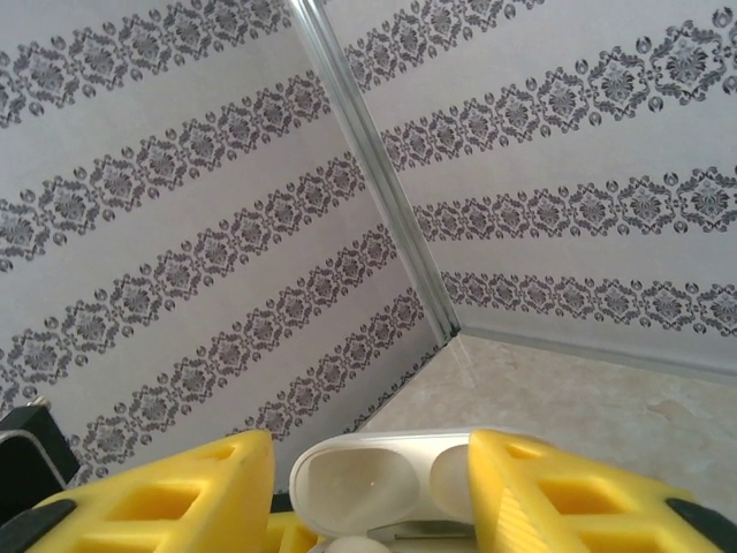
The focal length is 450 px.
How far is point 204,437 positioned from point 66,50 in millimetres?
518

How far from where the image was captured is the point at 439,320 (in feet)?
2.854

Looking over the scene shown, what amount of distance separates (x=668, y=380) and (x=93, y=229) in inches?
28.13

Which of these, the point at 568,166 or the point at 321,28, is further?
the point at 321,28

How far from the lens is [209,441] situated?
643 mm

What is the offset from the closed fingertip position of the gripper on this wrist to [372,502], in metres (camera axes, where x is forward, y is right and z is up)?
(0.007, 0.000, -0.014)

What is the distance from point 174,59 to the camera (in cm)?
58.9

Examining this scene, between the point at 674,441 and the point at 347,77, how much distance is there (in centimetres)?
65.2

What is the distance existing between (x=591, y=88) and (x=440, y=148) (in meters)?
0.235

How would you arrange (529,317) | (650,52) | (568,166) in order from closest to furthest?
(650,52)
(568,166)
(529,317)

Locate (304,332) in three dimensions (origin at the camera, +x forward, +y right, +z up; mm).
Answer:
(723, -102, -81)

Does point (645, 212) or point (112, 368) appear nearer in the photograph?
point (645, 212)

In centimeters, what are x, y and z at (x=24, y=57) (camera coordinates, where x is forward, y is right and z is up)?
(50.1, -38.4, 25.0)

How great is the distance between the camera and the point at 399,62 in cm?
63.5

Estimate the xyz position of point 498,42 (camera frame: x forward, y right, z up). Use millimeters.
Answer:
(515, 148, 274)

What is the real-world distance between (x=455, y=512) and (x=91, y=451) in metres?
0.612

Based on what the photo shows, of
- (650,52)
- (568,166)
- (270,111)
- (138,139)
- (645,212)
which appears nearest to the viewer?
(650,52)

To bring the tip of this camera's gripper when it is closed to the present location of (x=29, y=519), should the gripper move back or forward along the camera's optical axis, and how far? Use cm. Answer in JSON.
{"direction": "back", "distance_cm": 3.3}

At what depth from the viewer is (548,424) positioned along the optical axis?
55.3cm

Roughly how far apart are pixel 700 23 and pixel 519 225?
301 mm

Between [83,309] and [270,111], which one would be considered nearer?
[83,309]

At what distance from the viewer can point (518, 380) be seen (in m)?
0.647

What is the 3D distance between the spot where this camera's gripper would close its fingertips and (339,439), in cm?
1.2

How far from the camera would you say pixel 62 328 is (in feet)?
1.755

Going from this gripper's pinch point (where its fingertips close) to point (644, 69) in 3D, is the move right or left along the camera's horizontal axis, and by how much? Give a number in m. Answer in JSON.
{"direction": "right", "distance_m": 0.261}

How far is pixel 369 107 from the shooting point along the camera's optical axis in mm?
730

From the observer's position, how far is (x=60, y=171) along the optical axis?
0.525m
